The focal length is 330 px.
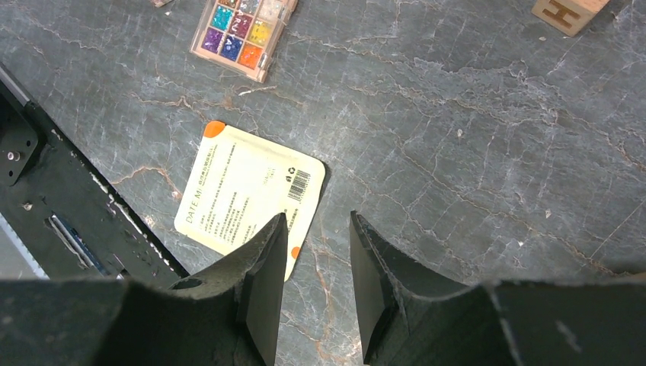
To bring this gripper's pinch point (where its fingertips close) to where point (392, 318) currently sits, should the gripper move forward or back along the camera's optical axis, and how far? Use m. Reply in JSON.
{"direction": "back", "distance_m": 0.089}

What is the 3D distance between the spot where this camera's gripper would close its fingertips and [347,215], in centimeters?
9.4

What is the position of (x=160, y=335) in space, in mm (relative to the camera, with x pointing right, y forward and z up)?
(-19, 39, -18)

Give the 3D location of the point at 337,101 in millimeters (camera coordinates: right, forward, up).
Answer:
(12, 244, 61)

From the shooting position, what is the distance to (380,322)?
7.4 cm

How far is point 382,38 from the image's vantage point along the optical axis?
0.234 metres

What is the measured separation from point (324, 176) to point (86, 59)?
274 millimetres

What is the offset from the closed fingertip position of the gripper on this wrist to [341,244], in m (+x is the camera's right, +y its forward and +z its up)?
(0.016, 0.093, -0.027)

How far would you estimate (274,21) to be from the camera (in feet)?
0.838

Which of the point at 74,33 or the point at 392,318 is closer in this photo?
the point at 392,318

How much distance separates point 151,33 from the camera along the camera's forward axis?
11.73 inches

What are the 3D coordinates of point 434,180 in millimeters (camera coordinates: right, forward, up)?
(77, 223, 3)

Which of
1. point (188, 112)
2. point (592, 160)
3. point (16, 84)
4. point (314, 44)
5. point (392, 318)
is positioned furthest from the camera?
point (16, 84)

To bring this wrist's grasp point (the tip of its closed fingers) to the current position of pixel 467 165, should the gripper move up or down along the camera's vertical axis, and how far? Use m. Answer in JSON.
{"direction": "up", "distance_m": 0.029}

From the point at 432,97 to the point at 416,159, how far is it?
0.143ft

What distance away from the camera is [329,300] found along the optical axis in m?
0.245

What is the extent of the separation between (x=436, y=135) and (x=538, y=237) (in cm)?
9.0

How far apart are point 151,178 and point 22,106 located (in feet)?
0.625

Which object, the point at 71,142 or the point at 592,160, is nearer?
the point at 592,160

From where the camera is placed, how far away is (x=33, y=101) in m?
0.345

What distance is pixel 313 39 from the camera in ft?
0.820

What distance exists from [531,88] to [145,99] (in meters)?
0.309

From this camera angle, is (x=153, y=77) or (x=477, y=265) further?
(x=153, y=77)

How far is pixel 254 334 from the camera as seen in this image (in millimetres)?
75

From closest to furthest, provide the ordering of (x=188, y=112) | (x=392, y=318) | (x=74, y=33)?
(x=392, y=318), (x=188, y=112), (x=74, y=33)

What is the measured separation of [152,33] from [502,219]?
32.5 cm

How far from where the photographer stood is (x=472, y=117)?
0.216m
